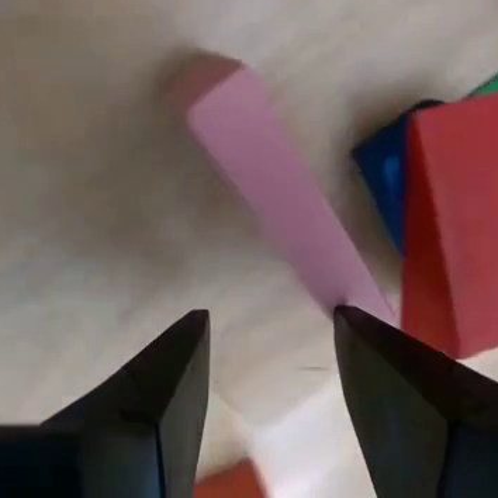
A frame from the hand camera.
The red block near (477, 307) sideways from the fingers: how far? I need it in millimeters. Roughly is fine.
Answer:
50 mm to the right.
The pink bar sideways from the fingers: how far? I need it in millimeters. Roughly is fine.
Answer:
11 mm to the left.
Camera distance of the pink bar? I need it in millimeters. Roughly is fine.
Answer:
90 mm.
How much higher or lower than the tool line is the red block near (477, 307), as seen by the wrist camera? I need it in millimeters. Roughly is fine.
Answer:
4 mm up.
